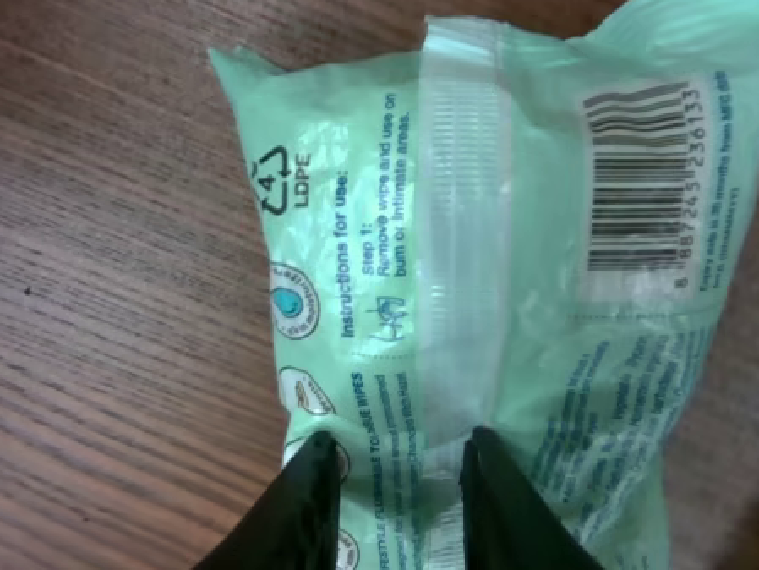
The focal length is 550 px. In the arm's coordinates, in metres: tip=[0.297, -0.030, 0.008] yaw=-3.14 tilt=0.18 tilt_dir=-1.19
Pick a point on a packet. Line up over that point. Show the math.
Packet: at (506, 175)
Spot straight below the gripper: (397, 461)
Offset right in the picture ≈ 0.014 m
Offset up in the picture ≈ 0.051 m
Picture right, in the arm's axes = (cos(yaw), sin(yaw)) = (cos(-3.14), sin(-3.14)) = (-1.000, -0.002)
Picture up, in the arm's axes = (-sin(yaw), cos(yaw)) = (0.002, -1.000)
Move = offset right * picture right + offset up * picture up = 0.014 * (-1.000, -0.002) + 0.051 * (0.002, -1.000) = (-0.014, -0.051) m
Goal = tip + move = (0.297, -0.030) + (-0.014, -0.051) = (0.283, -0.081) m
Distance to move = sqrt((-0.014)^2 + (-0.051)^2) = 0.053 m
Already lined up (within 0.02 m)? 0.053 >= 0.02, so no
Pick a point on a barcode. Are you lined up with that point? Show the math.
Barcode: at (644, 120)
Spot straight below the gripper: (397, 461)
Offset right in the picture ≈ 0.033 m
Offset up in the picture ≈ 0.058 m
Picture right, in the arm's axes = (cos(yaw), sin(yaw)) = (cos(-3.14), sin(-3.14)) = (-1.000, -0.002)
Picture up, in the arm's axes = (-sin(yaw), cos(yaw)) = (0.002, -1.000)
Move = offset right * picture right + offset up * picture up = 0.033 * (-1.000, -0.002) + 0.058 * (0.002, -1.000) = (-0.033, -0.058) m
Goal = tip + move = (0.297, -0.030) + (-0.033, -0.058) = (0.264, -0.088) m
Distance to move = sqrt((-0.033)^2 + (-0.058)^2) = 0.067 m
Lined up (within 0.02 m)? 0.067 >= 0.02, so no
